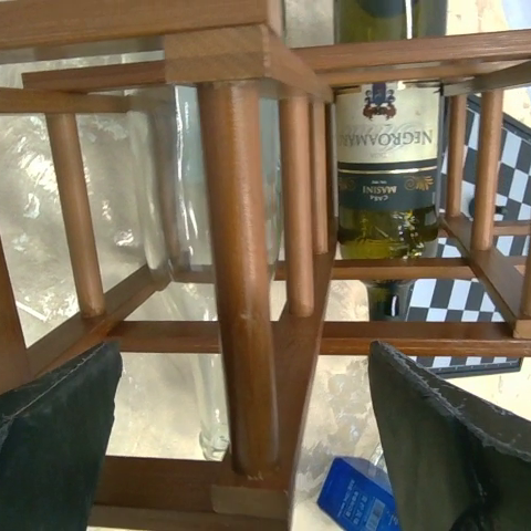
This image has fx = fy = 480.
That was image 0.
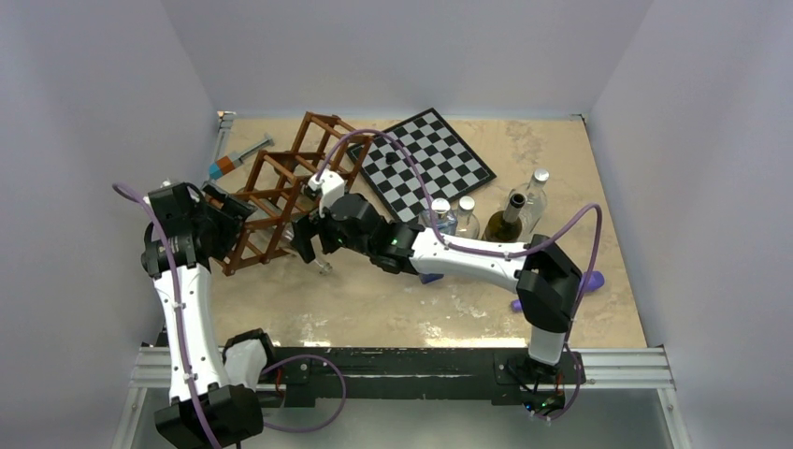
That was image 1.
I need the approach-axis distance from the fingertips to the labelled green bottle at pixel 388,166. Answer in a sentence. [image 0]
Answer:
Projected onto the approach axis, the distance from the fingertips to the labelled green bottle at pixel 388,166 comes to 0.181 m.
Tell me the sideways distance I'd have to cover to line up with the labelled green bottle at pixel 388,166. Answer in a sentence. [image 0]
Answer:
Centering the tool tip on the labelled green bottle at pixel 388,166 calls for a sideways translation of 0.088 m right.
